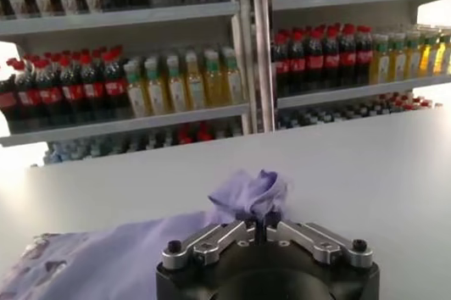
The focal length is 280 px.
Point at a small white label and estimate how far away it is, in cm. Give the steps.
Location: (134, 92)
Edges: (134, 86), (140, 116)
Size in the image = √((140 - 134)² + (116 - 86)²) = 31 px
Physical size ≈ 10.8 cm
Depth = focal length · physical size / size in the image = 280 · 10.8 / 31 = 97.5 cm
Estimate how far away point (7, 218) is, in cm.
36.6
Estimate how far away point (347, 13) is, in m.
1.389
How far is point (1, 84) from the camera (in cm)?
92.2
